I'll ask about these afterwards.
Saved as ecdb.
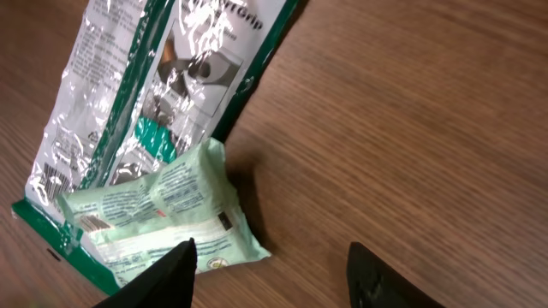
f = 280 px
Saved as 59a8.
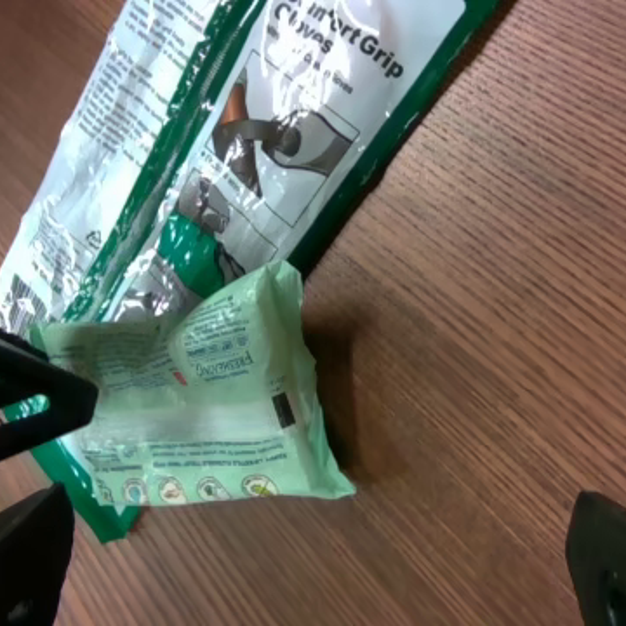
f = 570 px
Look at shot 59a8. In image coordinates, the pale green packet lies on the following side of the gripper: left.
